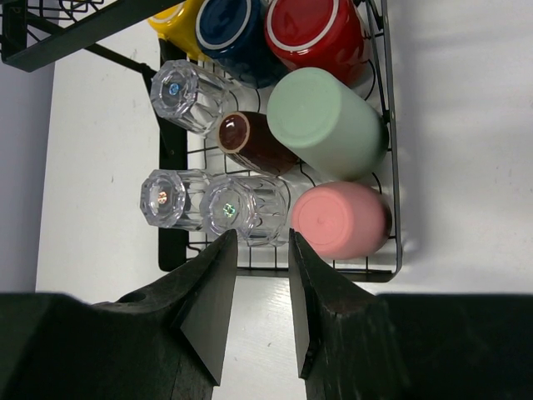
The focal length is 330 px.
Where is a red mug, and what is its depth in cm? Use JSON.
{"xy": [321, 33], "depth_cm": 28.2}
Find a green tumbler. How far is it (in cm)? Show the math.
Position in the image: (317, 117)
Edges: (301, 158), (353, 92)
Size in pixels = √((353 − 301)² + (158 − 92)²) = 84 px
Actual size ≈ 6.2 cm
Distance from the camera = focal length × actual size ÷ size in pixels = 330 × 6.2 ÷ 84 = 24.4 cm
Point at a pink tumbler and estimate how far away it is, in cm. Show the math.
Position in the image: (343, 218)
Edges: (341, 182), (341, 259)
Size in pixels = 259 − 182 = 77 px
Actual size ≈ 6.1 cm
Distance from the camera = focal length × actual size ÷ size in pixels = 330 × 6.1 ÷ 77 = 26.1 cm
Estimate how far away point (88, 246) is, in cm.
59.9
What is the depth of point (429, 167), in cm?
33.8
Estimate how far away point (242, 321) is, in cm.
43.4
